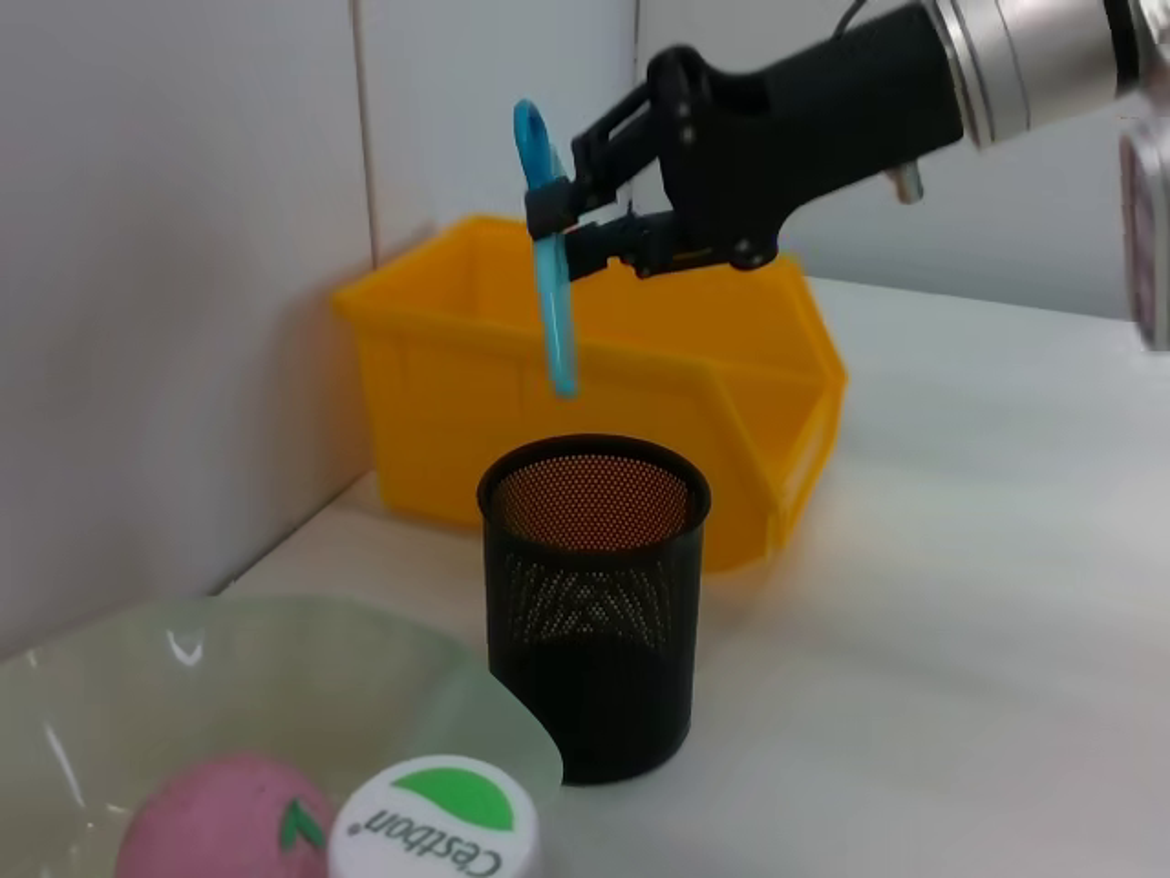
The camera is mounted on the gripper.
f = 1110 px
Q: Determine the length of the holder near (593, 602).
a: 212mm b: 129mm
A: b
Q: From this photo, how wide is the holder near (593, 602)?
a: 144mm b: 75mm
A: b
